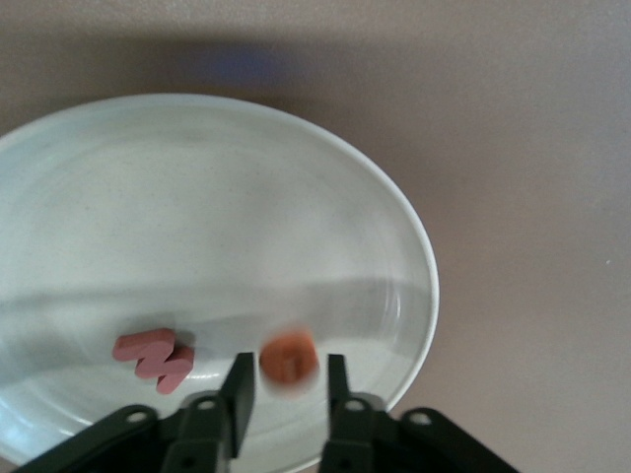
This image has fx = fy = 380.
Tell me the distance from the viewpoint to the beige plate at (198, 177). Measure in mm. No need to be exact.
143
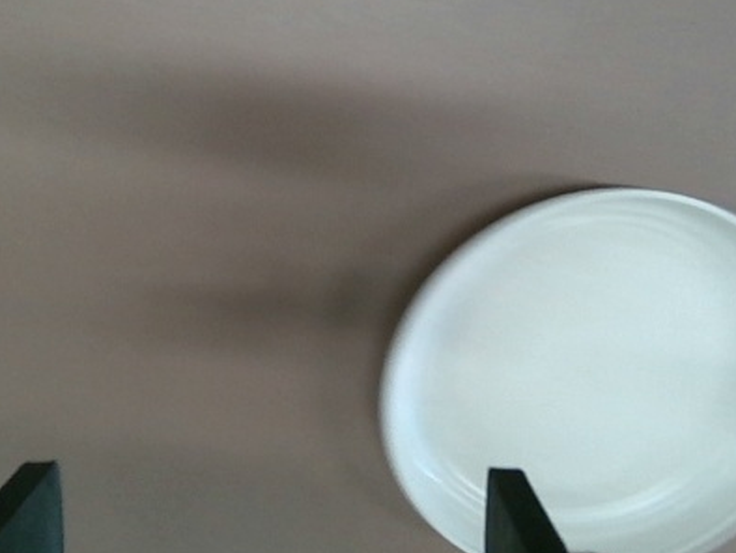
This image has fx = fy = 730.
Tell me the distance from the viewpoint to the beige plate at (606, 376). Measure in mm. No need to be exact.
356
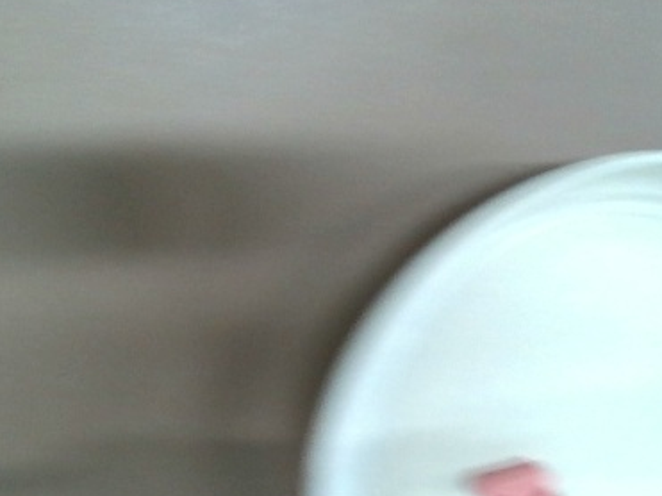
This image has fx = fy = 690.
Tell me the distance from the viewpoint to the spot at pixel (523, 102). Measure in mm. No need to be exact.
208
